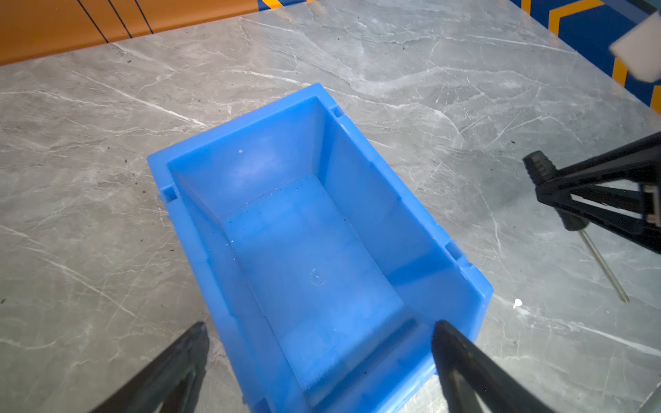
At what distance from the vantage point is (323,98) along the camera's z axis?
0.673 feet

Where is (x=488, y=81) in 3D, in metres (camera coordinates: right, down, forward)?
(0.292, -0.200, 0.408)

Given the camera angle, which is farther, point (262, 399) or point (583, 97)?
point (583, 97)

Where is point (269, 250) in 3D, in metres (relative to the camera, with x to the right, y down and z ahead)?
(-0.060, 0.050, 0.257)

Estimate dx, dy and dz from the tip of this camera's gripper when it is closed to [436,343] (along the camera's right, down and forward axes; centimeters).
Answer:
(4.7, 0.3, 0.0)

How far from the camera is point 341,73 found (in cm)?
38.7

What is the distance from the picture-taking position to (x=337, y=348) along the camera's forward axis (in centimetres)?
22.4

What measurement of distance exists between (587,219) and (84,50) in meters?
0.668

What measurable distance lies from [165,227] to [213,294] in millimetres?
173

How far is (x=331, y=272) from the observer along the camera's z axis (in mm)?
252

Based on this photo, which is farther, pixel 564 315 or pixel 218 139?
pixel 564 315

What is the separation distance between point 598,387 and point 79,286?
52.6 centimetres

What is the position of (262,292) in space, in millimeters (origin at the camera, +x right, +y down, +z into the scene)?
(-62, 87, 240)

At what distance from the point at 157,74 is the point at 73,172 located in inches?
6.93

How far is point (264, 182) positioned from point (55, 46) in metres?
0.447

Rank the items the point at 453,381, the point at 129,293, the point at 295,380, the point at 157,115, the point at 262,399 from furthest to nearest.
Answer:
the point at 157,115 > the point at 129,293 > the point at 295,380 > the point at 262,399 > the point at 453,381

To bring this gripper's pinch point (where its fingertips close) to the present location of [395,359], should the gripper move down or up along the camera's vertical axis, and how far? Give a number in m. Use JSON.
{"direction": "down", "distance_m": 0.080}

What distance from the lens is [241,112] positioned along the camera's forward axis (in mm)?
339

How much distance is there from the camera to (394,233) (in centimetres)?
19.9

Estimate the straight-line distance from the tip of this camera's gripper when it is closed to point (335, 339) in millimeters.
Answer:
153

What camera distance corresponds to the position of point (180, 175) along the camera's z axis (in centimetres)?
18.3

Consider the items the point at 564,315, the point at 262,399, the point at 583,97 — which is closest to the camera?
the point at 262,399

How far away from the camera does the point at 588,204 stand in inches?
7.53

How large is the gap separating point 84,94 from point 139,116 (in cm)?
9.2

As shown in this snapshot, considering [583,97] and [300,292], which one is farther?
[583,97]

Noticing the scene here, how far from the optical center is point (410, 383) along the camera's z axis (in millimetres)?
173

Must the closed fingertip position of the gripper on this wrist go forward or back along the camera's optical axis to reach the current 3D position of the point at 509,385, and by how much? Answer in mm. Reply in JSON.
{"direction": "back", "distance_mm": 31}
